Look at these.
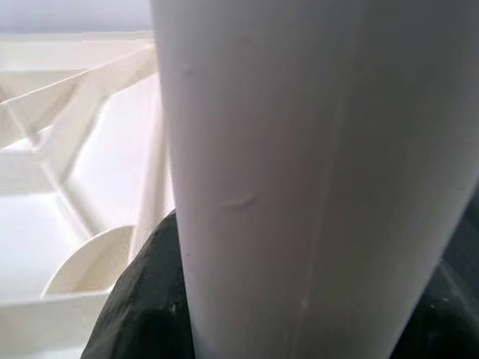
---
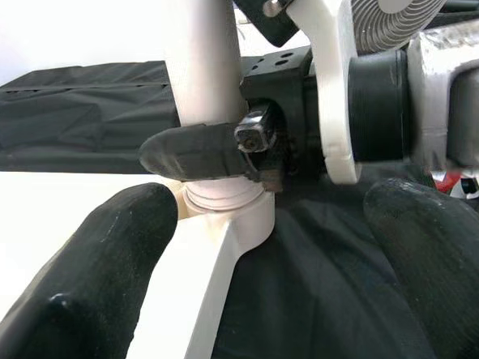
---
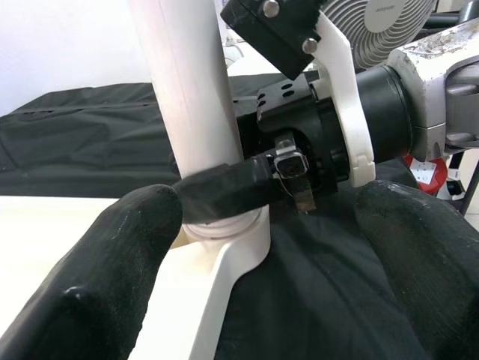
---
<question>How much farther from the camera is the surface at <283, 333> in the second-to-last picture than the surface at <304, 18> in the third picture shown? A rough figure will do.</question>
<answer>5 cm</answer>
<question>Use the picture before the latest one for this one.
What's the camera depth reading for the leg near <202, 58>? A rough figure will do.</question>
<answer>16 cm</answer>
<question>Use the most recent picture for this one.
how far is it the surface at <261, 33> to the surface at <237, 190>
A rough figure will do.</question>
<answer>6 cm</answer>
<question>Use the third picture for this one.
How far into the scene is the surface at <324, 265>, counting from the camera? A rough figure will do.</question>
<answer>19 cm</answer>
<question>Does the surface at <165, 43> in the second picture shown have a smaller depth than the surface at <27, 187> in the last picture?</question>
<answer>yes</answer>
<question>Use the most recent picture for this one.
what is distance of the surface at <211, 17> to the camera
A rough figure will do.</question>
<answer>14 cm</answer>
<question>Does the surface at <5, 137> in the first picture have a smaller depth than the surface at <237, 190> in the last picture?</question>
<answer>no</answer>
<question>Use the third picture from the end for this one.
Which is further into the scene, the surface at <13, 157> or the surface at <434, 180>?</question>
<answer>the surface at <13, 157></answer>
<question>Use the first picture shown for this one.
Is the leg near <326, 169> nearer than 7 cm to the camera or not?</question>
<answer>yes</answer>
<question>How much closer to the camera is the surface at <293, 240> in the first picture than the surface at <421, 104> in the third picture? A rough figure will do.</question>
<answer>8 cm</answer>
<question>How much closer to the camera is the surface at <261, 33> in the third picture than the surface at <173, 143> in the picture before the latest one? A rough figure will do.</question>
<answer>4 cm</answer>
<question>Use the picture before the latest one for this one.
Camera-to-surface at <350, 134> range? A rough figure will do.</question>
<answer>12 cm</answer>
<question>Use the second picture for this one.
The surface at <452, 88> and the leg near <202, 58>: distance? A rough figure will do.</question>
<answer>11 cm</answer>
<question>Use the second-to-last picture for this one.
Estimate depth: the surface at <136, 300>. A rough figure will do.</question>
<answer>7 cm</answer>
